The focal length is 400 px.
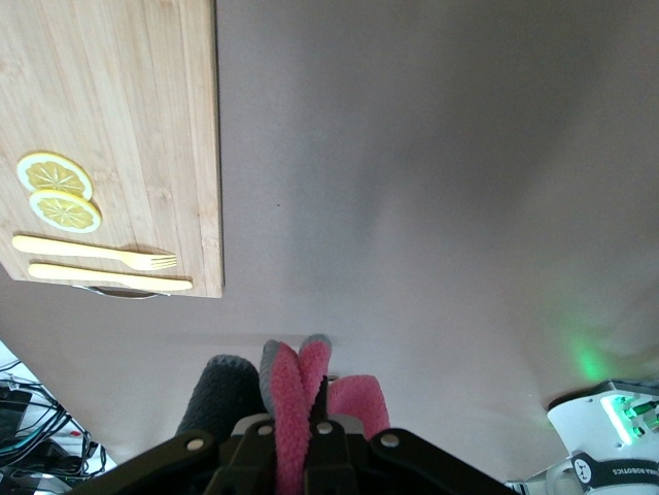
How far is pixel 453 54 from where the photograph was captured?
28.3 centimetres

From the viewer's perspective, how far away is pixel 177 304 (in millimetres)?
509

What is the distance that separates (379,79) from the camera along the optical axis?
29.7cm

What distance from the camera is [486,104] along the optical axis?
31.1 centimetres

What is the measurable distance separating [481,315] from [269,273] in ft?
0.940

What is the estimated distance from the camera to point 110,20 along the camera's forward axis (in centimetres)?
25.6

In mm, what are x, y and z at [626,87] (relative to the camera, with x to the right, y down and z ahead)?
(225, -124, 302)

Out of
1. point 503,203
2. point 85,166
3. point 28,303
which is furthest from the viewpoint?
point 28,303

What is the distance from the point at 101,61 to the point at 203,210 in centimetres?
14.5

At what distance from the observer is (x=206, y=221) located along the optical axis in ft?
1.270

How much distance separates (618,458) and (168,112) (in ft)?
2.796

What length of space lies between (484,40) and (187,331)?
493 mm

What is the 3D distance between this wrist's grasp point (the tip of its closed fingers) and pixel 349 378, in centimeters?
4.7

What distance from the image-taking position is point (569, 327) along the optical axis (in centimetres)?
55.7

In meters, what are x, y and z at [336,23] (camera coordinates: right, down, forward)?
(0.003, -0.153, 0.269)

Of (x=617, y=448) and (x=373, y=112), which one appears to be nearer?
(x=373, y=112)

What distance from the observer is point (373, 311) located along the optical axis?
522 millimetres

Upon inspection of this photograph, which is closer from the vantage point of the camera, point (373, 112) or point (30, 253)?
point (373, 112)

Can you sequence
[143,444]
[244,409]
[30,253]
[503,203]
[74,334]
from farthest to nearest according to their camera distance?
[143,444] > [74,334] > [30,253] > [503,203] > [244,409]

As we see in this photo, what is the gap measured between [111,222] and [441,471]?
1.270 ft

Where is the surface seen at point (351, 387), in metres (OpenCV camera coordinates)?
(0.010, 0.068, 0.195)

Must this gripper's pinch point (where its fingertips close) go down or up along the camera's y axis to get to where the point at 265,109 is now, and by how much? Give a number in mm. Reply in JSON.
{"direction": "up", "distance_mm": 170}

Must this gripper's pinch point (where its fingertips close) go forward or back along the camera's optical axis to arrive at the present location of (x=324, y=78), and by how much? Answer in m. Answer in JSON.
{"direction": "forward", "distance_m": 0.132}

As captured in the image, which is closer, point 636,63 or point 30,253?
point 636,63

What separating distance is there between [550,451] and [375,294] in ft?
2.769

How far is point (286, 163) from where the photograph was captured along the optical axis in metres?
0.350

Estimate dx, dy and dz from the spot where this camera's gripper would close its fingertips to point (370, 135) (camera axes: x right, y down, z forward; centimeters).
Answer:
(4.2, -15.4, 16.7)
